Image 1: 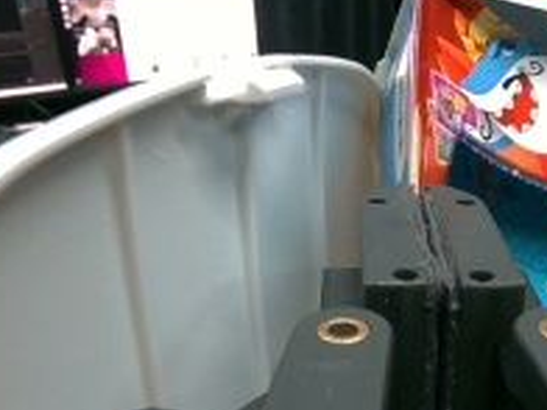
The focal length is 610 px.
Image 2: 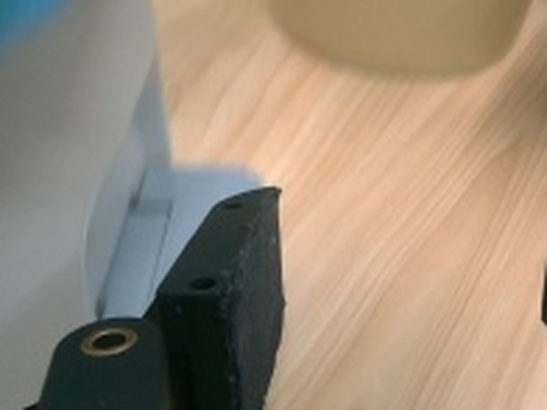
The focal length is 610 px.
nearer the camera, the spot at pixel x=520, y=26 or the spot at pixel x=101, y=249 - The spot at pixel x=101, y=249.
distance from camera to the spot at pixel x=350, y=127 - 0.26 metres.
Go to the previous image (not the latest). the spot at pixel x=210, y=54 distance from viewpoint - 2.30 metres.
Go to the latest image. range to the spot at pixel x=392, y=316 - 0.19 metres.
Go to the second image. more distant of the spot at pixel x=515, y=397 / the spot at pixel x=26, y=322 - The spot at pixel x=515, y=397.
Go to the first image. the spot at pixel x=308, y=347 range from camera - 0.07 metres.
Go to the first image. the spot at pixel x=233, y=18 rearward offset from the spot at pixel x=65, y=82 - 0.38 metres.
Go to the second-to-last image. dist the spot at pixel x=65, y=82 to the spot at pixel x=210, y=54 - 0.54 metres.
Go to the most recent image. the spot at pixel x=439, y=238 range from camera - 0.21 metres.
